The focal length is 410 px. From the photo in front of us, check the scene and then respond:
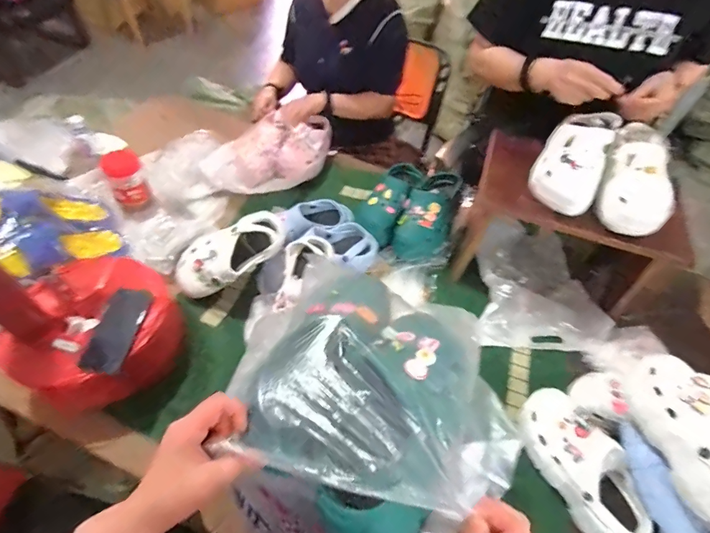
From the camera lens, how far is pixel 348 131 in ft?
4.678

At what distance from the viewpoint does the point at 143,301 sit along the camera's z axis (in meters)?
0.791

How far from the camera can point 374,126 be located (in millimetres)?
1478

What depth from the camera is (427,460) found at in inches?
14.33

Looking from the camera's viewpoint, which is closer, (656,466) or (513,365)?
(656,466)

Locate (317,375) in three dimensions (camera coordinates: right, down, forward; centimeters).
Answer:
(-3.8, 10.9, 41.2)

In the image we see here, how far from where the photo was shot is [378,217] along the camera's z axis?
1046mm

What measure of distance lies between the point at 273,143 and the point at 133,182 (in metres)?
0.375

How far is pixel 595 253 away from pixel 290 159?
2.719 feet

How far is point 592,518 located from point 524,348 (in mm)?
338

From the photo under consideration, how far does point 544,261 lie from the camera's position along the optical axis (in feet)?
3.525

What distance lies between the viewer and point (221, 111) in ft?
4.964

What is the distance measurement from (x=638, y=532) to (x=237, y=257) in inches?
34.34

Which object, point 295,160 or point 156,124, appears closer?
point 295,160

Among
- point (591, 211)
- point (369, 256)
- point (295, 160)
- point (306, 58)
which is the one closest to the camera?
point (591, 211)

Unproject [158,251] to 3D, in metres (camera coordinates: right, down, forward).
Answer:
(-0.499, -0.038, 1.046)

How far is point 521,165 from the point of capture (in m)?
0.839

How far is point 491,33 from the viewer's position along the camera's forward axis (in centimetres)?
96.2

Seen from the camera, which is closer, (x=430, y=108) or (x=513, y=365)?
(x=513, y=365)

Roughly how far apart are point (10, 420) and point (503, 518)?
4.097 feet

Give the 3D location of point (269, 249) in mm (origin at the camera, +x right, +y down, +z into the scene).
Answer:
(-189, -36, 912)

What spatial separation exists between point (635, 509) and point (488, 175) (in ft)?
2.129

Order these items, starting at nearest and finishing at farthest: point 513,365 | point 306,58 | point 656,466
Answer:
1. point 656,466
2. point 513,365
3. point 306,58
